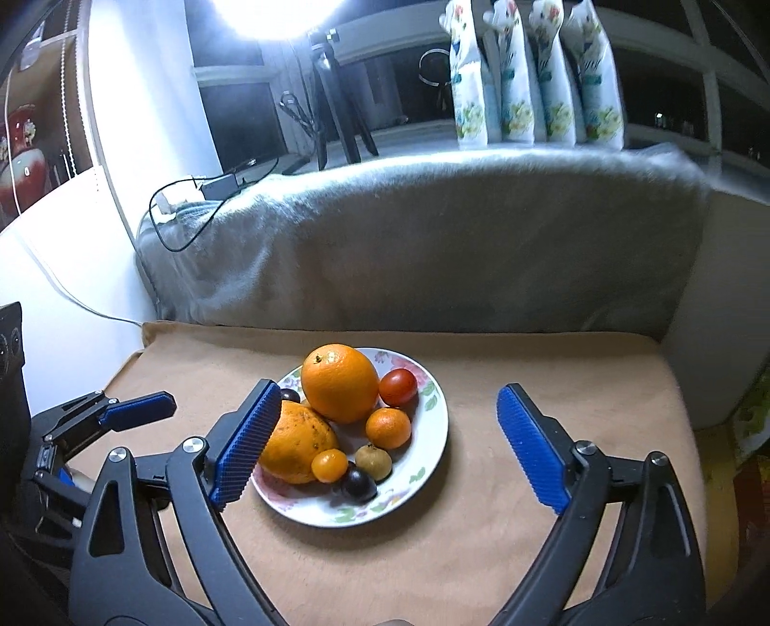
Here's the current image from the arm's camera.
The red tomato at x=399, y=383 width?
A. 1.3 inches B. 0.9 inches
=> A
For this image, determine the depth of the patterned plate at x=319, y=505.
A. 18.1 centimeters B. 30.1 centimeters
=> A
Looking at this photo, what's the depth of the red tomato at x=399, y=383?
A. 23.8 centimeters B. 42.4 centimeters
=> A
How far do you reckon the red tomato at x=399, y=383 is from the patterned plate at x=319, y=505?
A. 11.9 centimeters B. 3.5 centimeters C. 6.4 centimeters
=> A
